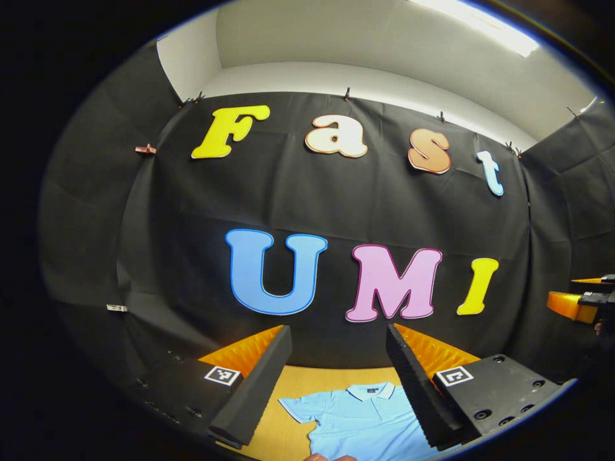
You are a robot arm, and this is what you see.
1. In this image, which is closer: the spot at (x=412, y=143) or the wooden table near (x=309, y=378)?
It looks like the wooden table near (x=309, y=378) is nearer.
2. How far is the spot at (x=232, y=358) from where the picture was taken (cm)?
Around 9.0 centimetres.
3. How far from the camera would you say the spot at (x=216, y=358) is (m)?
0.087 metres or so.
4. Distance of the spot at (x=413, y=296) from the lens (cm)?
Depth: 62.7 centimetres.
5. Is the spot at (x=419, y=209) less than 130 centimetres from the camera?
Yes.
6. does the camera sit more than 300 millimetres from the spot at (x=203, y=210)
Yes.
